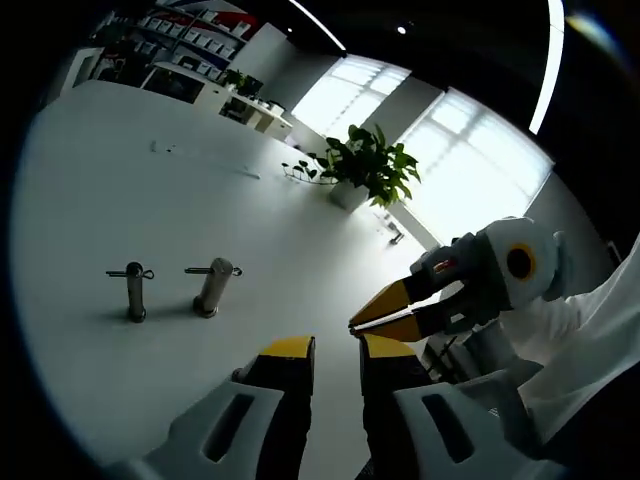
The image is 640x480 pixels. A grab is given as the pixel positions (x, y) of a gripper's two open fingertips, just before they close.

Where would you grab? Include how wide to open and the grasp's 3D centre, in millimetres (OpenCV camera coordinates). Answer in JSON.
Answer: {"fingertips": [[163, 282], [247, 288]], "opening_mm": 86, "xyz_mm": [-112, 38, 162]}

